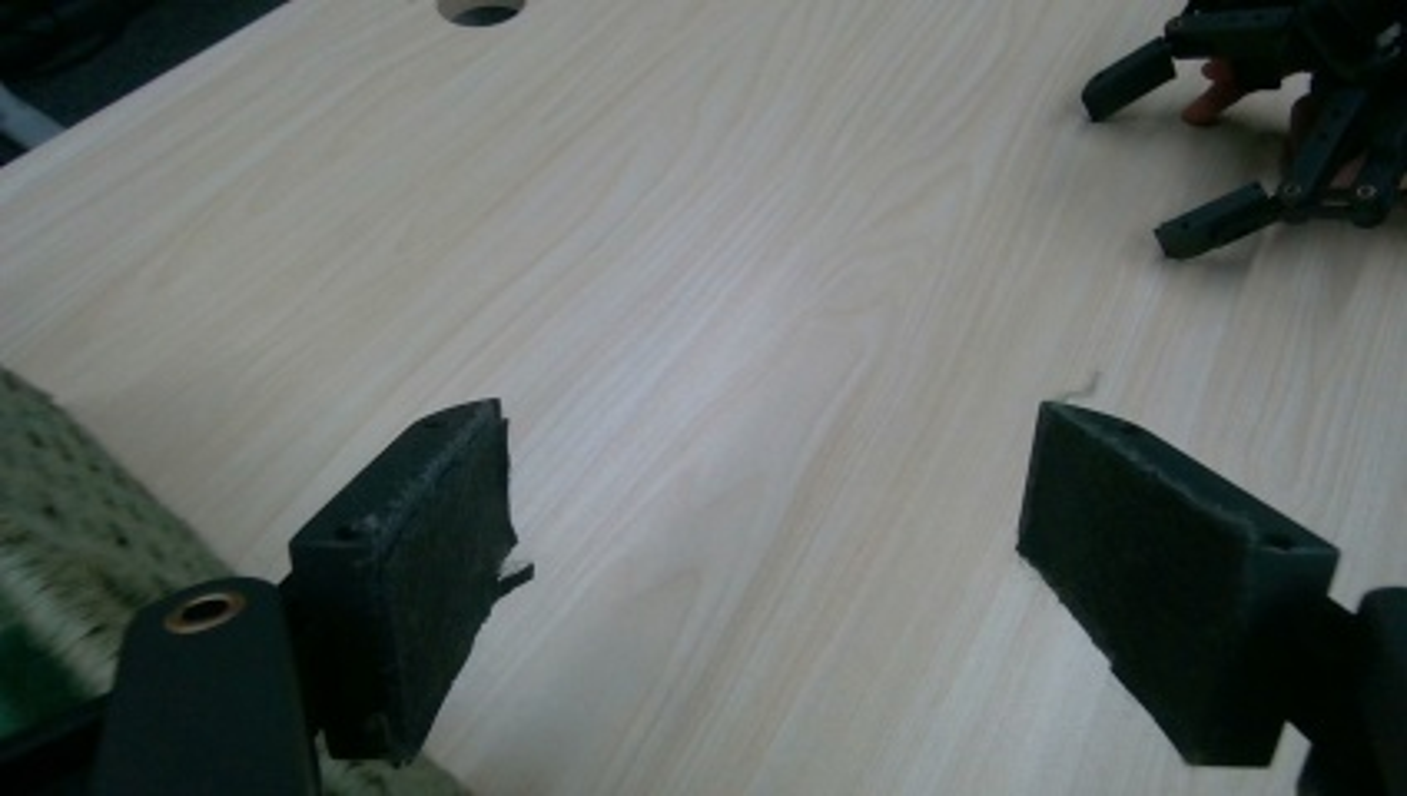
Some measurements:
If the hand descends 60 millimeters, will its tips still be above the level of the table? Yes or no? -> Yes.
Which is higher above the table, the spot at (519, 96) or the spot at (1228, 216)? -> The spot at (1228, 216).
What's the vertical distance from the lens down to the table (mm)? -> About 241 millimeters.
